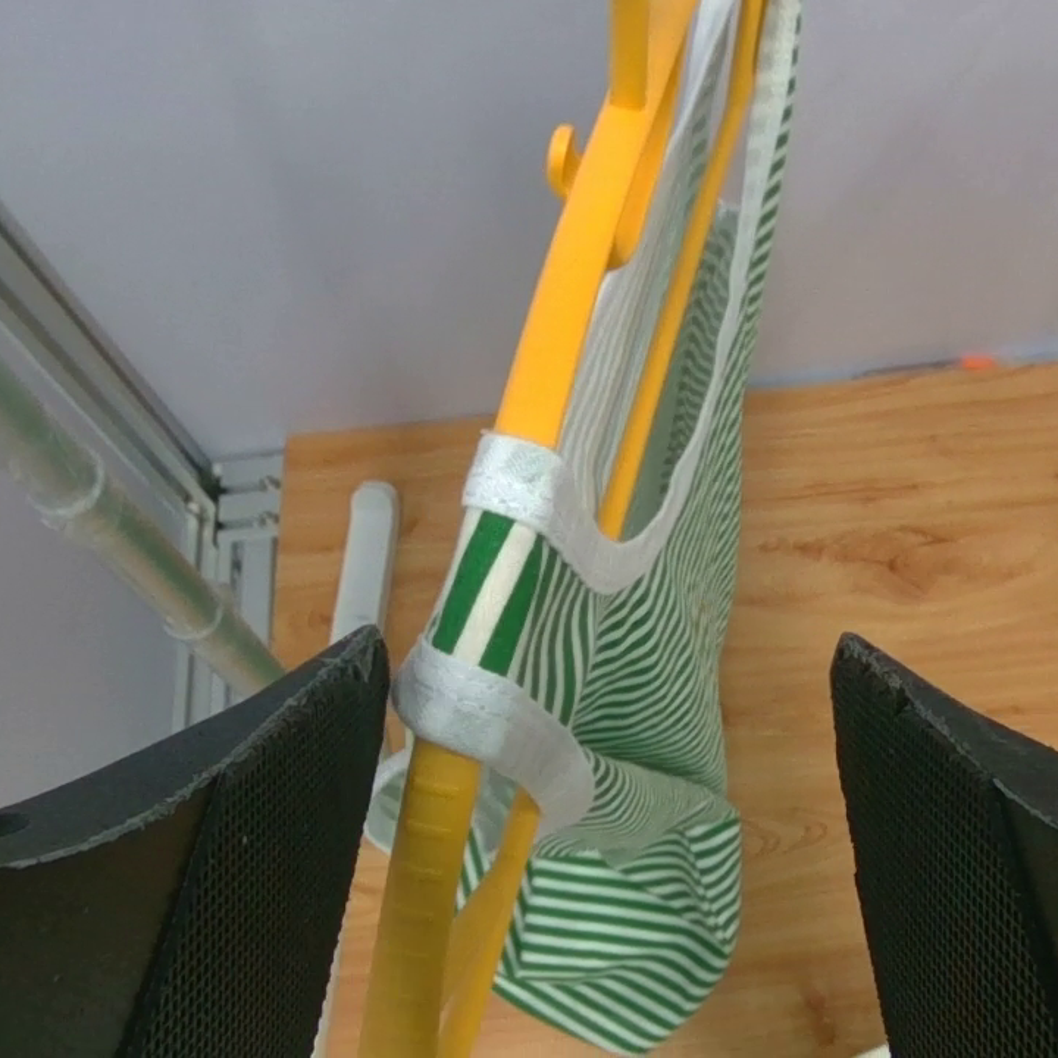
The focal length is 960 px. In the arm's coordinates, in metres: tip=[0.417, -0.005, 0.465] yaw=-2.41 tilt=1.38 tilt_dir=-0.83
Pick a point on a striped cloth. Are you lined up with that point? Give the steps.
Striped cloth: pixel (634, 964)
Spot straight below the gripper: (645, 949)
Gap right in the image: about -0.007 m
Gap up in the image: about -0.007 m
Image right, in the arm's axes = (cos(yaw), sin(yaw)) = (cos(-2.41), sin(-2.41)) = (-0.744, -0.668)
Image up, in the arm's axes = (-sin(yaw), cos(yaw)) = (0.668, -0.744)
Move = gap right * image right + gap up * image up = -0.007 * (-0.744, -0.668) + (-0.007) * (0.668, -0.744) = (0.001, 0.010) m
Target = tip + move = (0.417, -0.005) + (0.001, 0.010) = (0.418, 0.005) m
Length of the move = sqrt(0.001^2 + 0.010^2) = 0.010 m
Lined up (within 0.02 m)? 0.010 < 0.02, so yes
